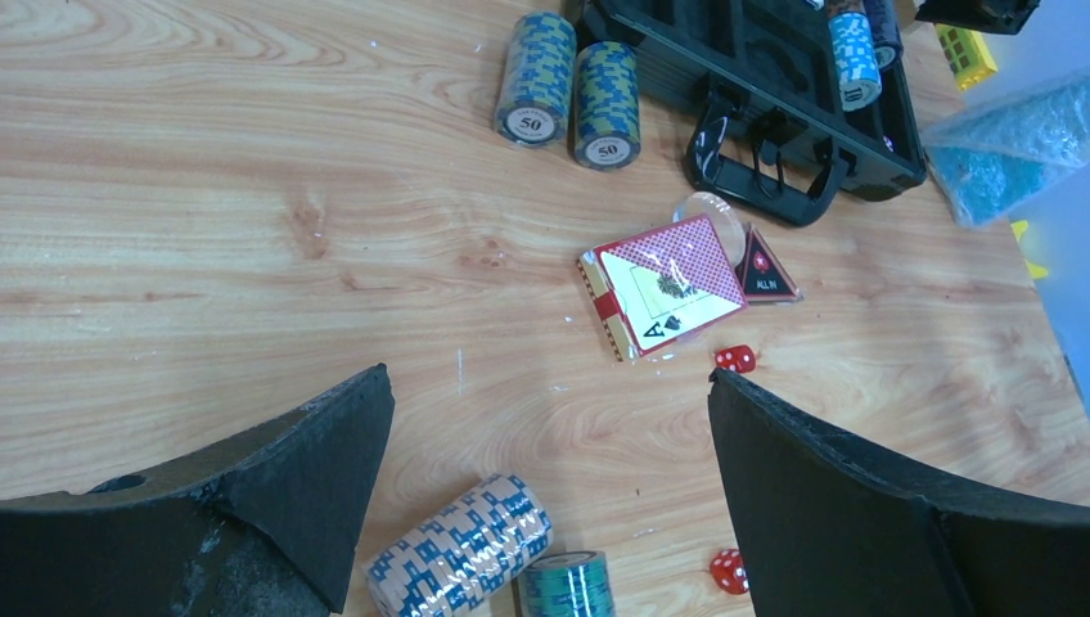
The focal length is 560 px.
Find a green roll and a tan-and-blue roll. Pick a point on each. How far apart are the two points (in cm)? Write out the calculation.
Green roll: at (566, 579), depth ≈ 22.8 cm
Tan-and-blue roll: at (535, 93), depth ≈ 29.6 cm
Offset across the image ≈ 22.7 cm
Depth offset = 29.6 - 22.8 = 6.8 cm
Straight-line distance = √(offset across the image² + depth offset²) = √(22.7² + 6.8²) = 23.7 cm
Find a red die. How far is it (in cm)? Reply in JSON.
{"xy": [739, 354], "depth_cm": 34.3}
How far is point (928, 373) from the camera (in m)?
0.475
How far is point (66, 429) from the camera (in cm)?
19.3
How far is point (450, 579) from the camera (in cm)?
20.3
